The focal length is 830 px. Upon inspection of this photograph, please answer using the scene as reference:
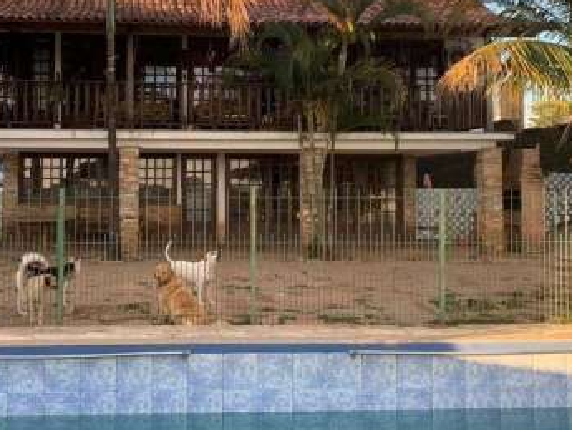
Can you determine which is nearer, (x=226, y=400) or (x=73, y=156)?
(x=226, y=400)

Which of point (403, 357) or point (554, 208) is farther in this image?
point (554, 208)

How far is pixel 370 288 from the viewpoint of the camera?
42.2 feet

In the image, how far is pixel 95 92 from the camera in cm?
1712

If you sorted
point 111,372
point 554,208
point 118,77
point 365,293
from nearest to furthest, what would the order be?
point 111,372 → point 365,293 → point 554,208 → point 118,77

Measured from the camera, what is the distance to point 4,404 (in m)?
7.11

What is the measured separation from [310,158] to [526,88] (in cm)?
503

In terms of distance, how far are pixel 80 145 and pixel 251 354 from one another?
10604 millimetres

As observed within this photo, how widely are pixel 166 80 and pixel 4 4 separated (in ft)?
14.5

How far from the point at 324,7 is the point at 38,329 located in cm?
1067

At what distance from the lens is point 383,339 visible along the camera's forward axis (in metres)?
7.95

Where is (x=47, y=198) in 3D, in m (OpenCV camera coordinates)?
(-5.68, -0.38, 19.37)

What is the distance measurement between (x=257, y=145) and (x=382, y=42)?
4392 mm

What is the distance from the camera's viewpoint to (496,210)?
1825 cm

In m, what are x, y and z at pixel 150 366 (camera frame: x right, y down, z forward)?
(-1.20, 1.32, 7.32)

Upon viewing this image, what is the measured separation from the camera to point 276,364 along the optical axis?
7.51 m

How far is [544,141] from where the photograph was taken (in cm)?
2247

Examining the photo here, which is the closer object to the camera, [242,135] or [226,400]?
[226,400]

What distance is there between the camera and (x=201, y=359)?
24.3 feet

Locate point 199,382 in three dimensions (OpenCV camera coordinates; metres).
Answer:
(-0.77, 1.47, 7.42)

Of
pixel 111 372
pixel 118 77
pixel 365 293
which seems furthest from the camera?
pixel 118 77

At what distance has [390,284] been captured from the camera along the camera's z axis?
518 inches

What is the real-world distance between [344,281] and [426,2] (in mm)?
7811
